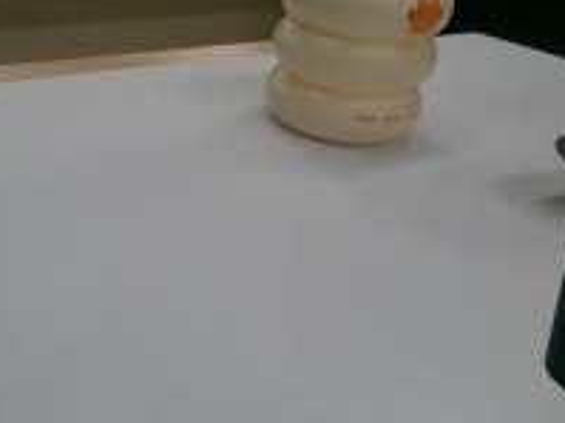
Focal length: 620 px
The z-distance from the camera to the spot at (89, 24) is 1.654 metres.
distance from the spot at (231, 26) to the spot at (89, 24) is roughly 0.484 metres
The distance between the lens and the spot at (410, 211) is 0.345 metres.
From the spot at (486, 126) to the spot at (4, 4) it is 1.382 metres.
The direct distance between the spot at (410, 211) and the spot at (384, 1) works out to 0.118 metres.
The estimated depth of the spot at (231, 26) from the camera is 1.968 metres.
From the camera's viewpoint, the closer of the spot at (486, 126) and the spot at (384, 1) is the spot at (384, 1).
The depth at the spot at (4, 4) is 1.478 metres.
